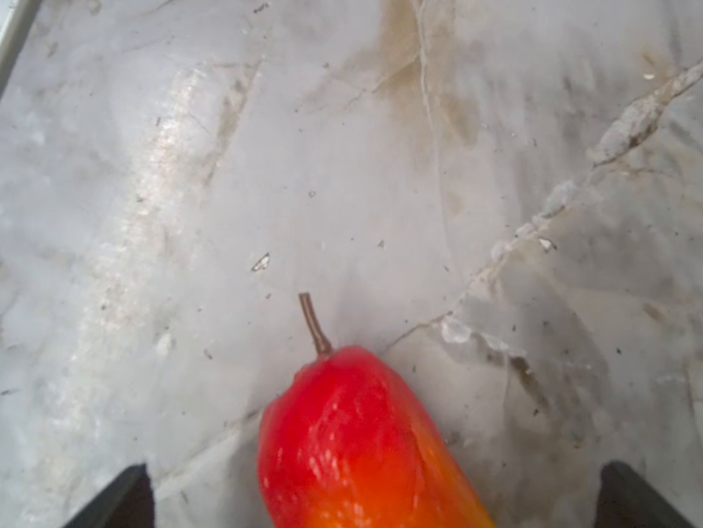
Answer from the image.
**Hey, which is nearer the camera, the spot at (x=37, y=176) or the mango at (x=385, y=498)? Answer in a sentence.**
Of the spot at (x=37, y=176) and the mango at (x=385, y=498), nearest the camera position is the mango at (x=385, y=498).

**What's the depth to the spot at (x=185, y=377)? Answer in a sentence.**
The spot at (x=185, y=377) lies at roughly 13.5cm from the camera.

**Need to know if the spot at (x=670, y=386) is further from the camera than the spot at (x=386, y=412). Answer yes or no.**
yes

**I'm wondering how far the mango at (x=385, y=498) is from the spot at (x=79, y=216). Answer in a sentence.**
From the spot at (x=79, y=216) to the mango at (x=385, y=498) it is 10.1cm.

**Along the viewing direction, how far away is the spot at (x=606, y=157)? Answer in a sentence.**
From the lens, the spot at (x=606, y=157) is about 14.3cm away.

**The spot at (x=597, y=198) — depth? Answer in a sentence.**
The range from the camera to the spot at (x=597, y=198) is 14.3cm.

